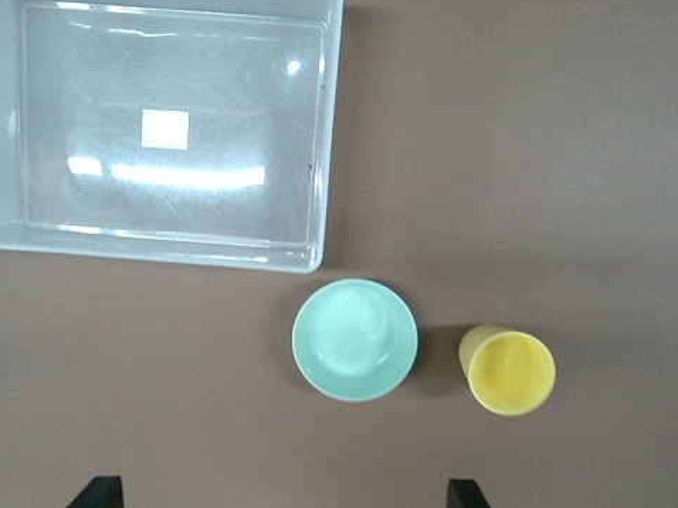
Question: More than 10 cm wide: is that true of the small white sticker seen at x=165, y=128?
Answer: no

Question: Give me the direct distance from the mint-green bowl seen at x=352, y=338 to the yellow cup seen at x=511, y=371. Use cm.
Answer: Approximately 16.1 cm.

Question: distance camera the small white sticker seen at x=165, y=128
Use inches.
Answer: That's 21.1 in.

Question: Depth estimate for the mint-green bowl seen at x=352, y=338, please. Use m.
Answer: I'd estimate 0.569 m.

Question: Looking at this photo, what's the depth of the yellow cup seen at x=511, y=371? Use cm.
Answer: Close to 54.3 cm.

